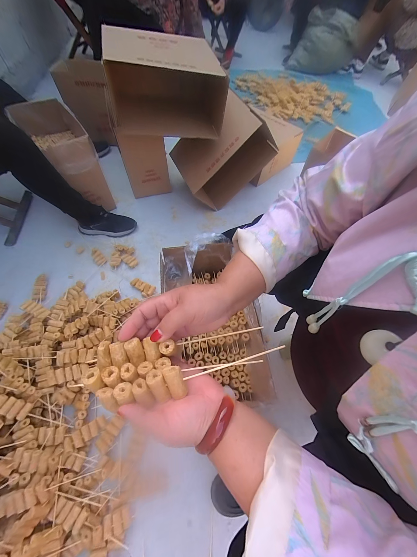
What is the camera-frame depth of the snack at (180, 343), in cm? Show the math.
Edges: (99, 344), (261, 330)
Physical span parallel to the image plane ~ 20.5 cm
Span in pixels = sqrt((261 - 99)**2 + (344 - 330)**2) = 163 px
Focal length ~ 210 px
Distance from the camera = focal length * physical span / span in pixels = 210 * 20.5 / 163 = 26.4 cm
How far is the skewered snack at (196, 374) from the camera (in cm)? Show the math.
Edges: (96, 395), (284, 348)
Physical span parallel to the image plane ~ 22.2 cm
Span in pixels = sqrt((284 - 96)**2 + (395 - 348)**2) = 194 px
Distance from the camera = focal length * physical span / span in pixels = 210 * 22.2 / 194 = 24.0 cm
